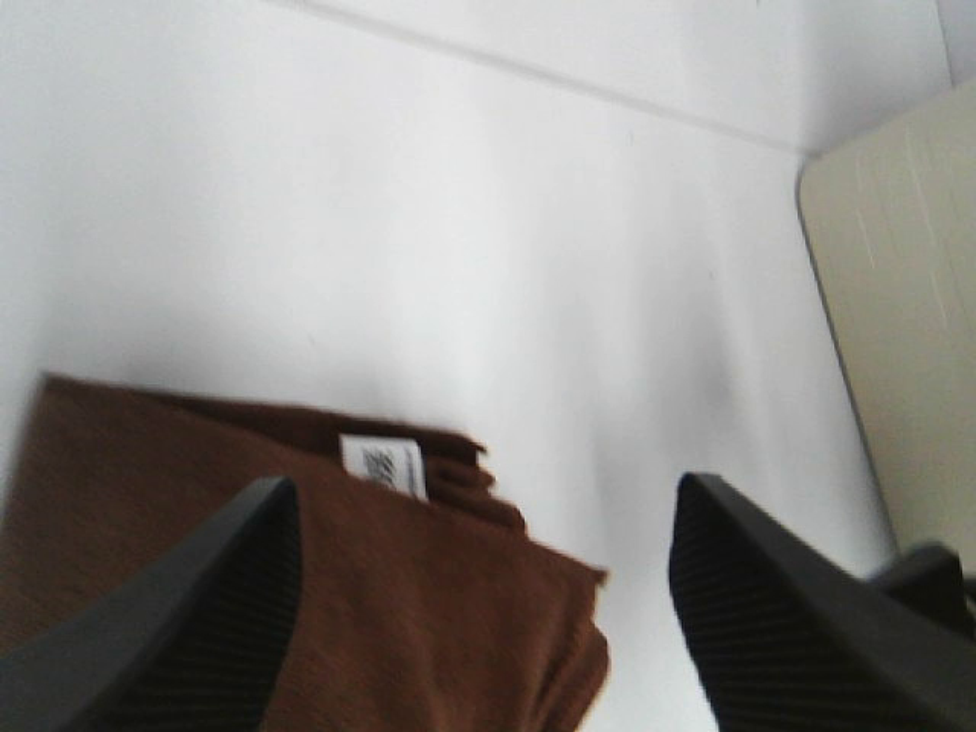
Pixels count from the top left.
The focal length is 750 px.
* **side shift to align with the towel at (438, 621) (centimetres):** 1.3 left
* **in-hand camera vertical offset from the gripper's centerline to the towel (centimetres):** 8.8 down
